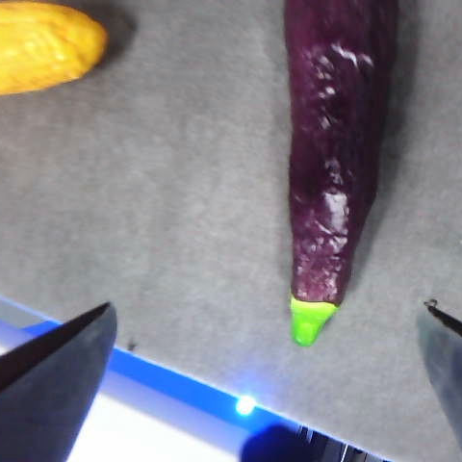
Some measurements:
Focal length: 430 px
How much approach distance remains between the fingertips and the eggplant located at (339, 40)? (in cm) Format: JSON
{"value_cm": 5.1}
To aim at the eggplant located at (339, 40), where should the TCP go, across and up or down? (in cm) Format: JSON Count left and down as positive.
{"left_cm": -2.4, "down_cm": -7.9}
